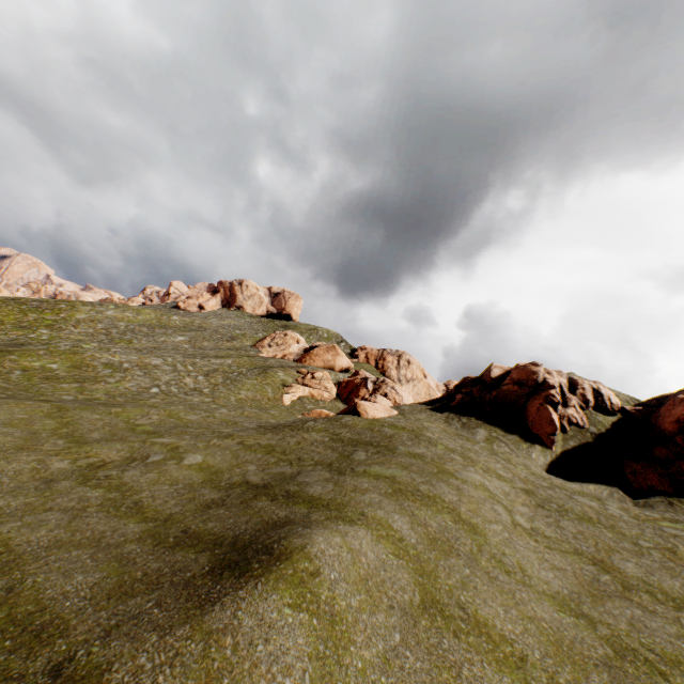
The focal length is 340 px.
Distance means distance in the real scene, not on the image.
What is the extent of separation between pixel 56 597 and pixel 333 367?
5186cm

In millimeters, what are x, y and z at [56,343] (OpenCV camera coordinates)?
(-38244, 214, 45750)

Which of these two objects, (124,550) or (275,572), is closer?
(275,572)

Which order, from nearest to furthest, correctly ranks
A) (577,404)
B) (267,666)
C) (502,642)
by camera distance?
(267,666)
(502,642)
(577,404)

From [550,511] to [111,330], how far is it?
2612 inches

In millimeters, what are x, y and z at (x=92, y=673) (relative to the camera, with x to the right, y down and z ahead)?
(-3252, 4325, 4457)

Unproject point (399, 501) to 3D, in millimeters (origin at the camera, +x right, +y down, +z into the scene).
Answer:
(1823, 5095, 10906)

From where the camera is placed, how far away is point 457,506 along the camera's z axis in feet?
37.1

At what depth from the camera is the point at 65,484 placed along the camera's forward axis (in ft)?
38.7

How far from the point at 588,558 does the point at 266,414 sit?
25.0 metres

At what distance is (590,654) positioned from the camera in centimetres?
704

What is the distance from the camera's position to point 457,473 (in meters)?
14.1

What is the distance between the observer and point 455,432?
2116 cm

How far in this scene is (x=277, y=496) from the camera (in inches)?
431

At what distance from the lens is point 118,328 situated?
198 feet

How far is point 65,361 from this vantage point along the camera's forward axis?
3338 centimetres

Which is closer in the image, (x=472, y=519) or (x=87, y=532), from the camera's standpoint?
(x=87, y=532)

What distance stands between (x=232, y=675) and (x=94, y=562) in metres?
4.69

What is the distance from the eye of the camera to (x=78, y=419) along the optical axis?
1855 centimetres

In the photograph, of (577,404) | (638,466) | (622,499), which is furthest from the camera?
(577,404)

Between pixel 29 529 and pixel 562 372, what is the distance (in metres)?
30.0

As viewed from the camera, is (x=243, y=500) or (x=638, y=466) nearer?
(x=243, y=500)

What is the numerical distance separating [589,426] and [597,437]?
823mm
